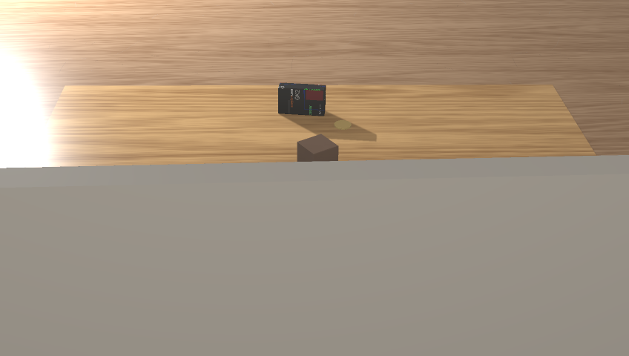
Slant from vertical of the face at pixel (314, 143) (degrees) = 90
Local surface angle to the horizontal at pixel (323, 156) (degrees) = 90
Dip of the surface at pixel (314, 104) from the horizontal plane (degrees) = 90
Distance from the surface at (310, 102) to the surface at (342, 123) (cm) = 4.8
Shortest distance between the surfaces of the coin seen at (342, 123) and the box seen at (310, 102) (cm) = 2.1
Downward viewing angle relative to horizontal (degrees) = 32
